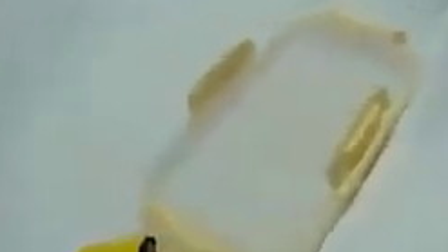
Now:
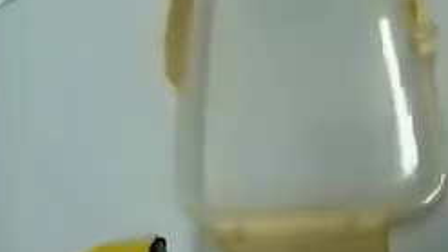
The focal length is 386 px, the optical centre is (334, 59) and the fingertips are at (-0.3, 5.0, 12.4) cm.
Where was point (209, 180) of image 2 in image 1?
[168, 183]
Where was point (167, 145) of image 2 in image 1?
[161, 147]
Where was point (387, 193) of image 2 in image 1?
out of view
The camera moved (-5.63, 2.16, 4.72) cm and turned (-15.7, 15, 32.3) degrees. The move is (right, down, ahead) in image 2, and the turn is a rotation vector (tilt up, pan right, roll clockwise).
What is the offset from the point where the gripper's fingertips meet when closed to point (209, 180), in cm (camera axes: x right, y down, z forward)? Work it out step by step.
Same point in image 1: (168, 183)
Lens distortion: significant, but it mostly cancels in the depth
With the camera's turn undone = (168, 183) rotated by (15.7, -15, -32.3) degrees = (130, 186)
Disparity in x = 130 - 209 = -79 px
Pixels from centre = 130 - 334 = -204 px
Depth = (focal length * move right - pixels from centre * move ahead) / disparity = (386 * (-5.63) - (-204) * 4.72) / (-79) = (-2173.18 - (-962.88)) / (-79) = -1210.3 / (-79) = 15.3 cm
Right of the camera ~ -5.3 cm
Down from the camera ~ 5.2 cm
Offset = (right, down, depth) - fingertips = (-5.3, 5.2, 15.3) - (-0.3, 5.0, 12.4) = (-5.0, 0.2, 2.9) cm
Between the fingers? no
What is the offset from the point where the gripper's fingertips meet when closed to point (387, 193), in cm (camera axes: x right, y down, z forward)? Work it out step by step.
Same point in image 1: out of view, so can't triangulate
Depth ~ 13.6 cm
Right of the camera ~ 2.0 cm
Down from the camera ~ 4.9 cm
Offset = (right, down, depth) - fingertips = (2.0, 4.9, 13.6) - (-0.3, 5.0, 12.4) = (2.3, -0.1, 1.2) cm
Between the fingers? maybe
